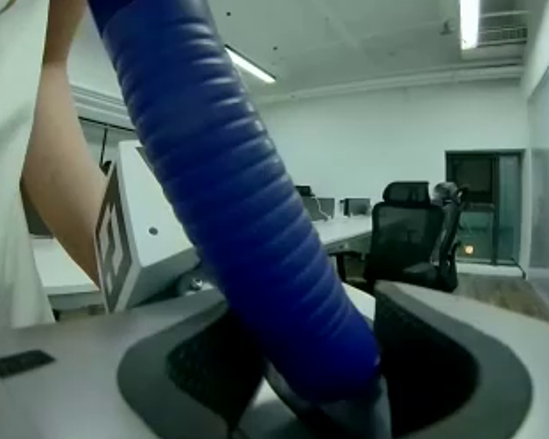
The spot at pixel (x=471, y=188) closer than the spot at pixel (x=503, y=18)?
Nope.

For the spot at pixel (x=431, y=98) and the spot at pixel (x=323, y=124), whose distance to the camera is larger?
spot at pixel (x=323, y=124)

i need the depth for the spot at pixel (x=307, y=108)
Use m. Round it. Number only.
4.8

